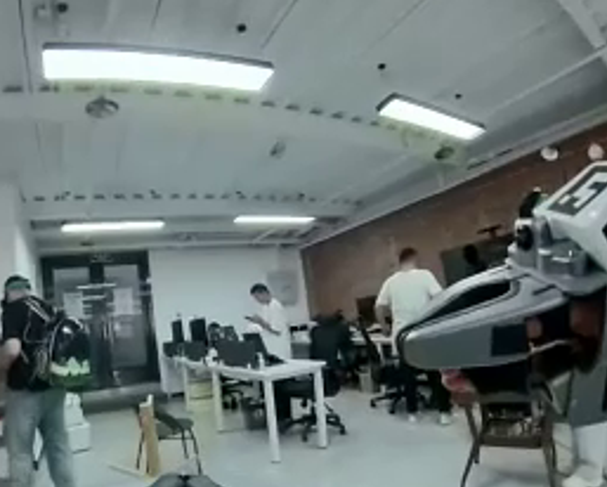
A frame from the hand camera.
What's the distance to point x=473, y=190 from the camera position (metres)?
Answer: 4.224 m.
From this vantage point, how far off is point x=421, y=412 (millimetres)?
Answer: Looks like 3386 mm.
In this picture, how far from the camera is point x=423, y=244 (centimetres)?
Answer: The depth is 470.9 cm.
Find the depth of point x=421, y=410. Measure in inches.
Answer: I'd estimate 136.1 in.
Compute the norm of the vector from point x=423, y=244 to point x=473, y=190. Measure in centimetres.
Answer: About 89.3 cm, straight-line.
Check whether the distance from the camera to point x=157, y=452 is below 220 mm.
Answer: No.
